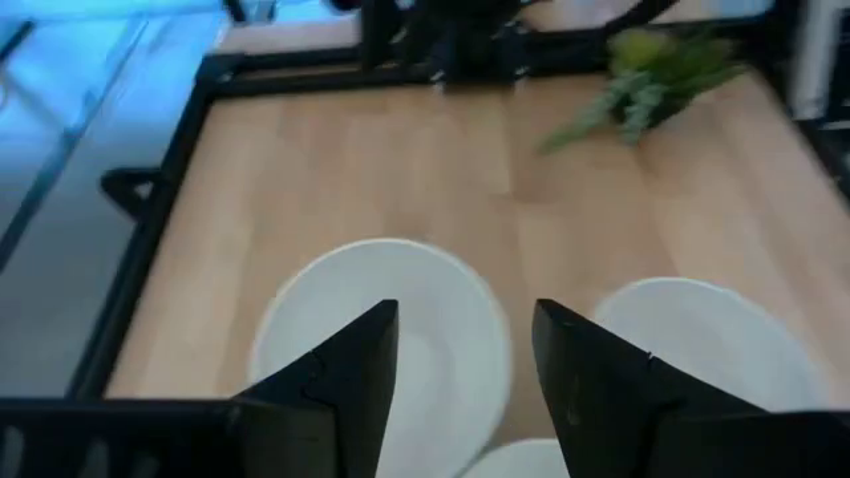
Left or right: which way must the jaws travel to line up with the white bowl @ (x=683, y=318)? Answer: Right.
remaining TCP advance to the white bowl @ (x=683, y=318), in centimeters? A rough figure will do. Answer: Approximately 20 centimetres.
